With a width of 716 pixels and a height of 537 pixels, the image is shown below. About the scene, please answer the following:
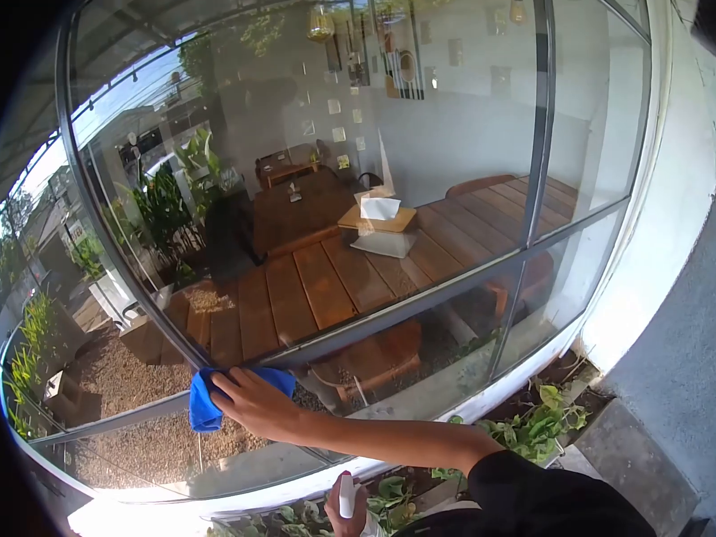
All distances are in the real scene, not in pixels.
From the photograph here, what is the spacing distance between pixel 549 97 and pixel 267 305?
0.776 metres

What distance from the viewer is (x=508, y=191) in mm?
950

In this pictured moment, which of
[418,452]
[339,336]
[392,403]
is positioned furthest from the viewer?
[392,403]

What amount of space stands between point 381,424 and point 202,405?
0.835 feet

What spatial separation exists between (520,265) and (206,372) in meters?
0.591

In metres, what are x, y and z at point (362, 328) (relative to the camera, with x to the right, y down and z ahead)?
(0.005, 0.092, 0.418)

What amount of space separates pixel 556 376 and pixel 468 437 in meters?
1.296

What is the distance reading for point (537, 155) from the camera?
0.357 meters

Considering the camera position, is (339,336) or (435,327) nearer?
(339,336)

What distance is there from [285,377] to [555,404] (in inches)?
46.41

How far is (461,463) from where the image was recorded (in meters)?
0.270

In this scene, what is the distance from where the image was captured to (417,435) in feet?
0.964

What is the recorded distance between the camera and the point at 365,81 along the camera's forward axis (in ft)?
7.887

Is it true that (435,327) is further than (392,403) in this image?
Yes

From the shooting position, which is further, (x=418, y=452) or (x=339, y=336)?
(x=339, y=336)

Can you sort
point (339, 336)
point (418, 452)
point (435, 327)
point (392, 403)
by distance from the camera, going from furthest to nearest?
point (435, 327), point (392, 403), point (339, 336), point (418, 452)

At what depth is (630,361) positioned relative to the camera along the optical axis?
0.780 m

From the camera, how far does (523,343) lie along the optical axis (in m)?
1.187

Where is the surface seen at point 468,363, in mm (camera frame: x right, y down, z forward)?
(399, 353, 909)

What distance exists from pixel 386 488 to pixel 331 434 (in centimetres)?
90.5

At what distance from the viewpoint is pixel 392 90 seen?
78.72 inches

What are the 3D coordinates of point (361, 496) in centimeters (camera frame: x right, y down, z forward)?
(-1.4, 41.6, 37.5)

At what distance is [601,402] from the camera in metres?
0.975
